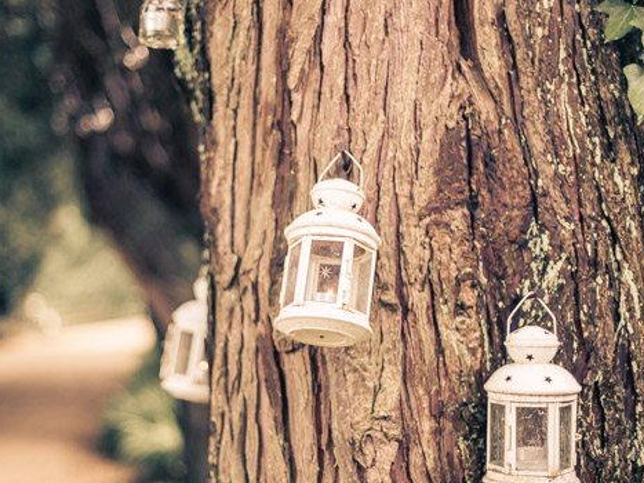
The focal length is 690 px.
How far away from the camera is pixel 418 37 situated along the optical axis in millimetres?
1932

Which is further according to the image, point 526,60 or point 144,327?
point 144,327

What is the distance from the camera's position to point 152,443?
8.37 meters

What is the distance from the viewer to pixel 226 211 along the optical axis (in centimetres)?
218

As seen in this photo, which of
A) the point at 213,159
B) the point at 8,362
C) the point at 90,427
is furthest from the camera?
the point at 8,362

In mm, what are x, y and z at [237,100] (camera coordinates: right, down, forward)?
(-263, -442, 2157)

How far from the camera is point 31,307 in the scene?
17535 millimetres

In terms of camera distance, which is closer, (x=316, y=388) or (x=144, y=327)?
(x=316, y=388)

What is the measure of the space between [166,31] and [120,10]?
370 cm

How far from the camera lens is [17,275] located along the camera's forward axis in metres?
16.0

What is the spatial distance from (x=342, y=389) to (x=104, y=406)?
30.5ft

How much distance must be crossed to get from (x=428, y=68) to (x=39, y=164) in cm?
727

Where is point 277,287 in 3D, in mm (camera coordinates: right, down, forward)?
(-129, 135, 2022)

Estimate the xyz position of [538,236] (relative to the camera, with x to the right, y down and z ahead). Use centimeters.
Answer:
(60, -1, 198)

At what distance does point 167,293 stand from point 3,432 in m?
5.51

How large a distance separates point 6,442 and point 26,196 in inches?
130

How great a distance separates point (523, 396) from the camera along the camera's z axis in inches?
67.1

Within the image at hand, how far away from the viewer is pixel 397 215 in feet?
6.25

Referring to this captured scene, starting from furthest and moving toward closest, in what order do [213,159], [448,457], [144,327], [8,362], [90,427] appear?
[144,327]
[8,362]
[90,427]
[213,159]
[448,457]

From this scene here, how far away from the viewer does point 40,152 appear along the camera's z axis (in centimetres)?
791

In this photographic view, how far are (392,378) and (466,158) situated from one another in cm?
64

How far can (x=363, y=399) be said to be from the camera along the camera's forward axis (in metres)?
1.90
